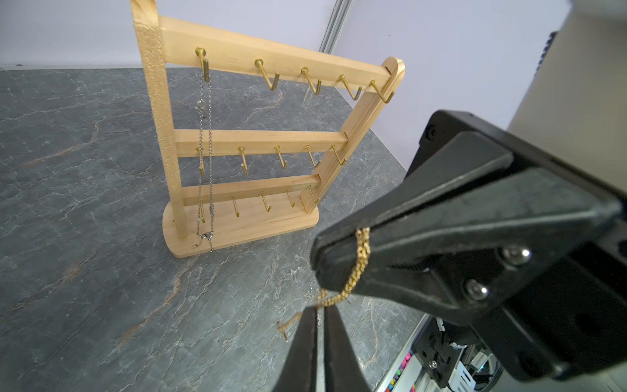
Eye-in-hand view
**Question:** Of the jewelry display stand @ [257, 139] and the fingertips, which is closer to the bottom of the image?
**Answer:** The fingertips

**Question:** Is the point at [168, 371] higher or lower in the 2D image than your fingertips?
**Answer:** Lower

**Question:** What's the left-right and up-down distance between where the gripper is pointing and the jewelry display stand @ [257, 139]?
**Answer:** Left by 63 mm, up by 29 mm

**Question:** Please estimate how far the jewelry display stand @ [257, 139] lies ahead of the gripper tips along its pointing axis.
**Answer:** 176 mm

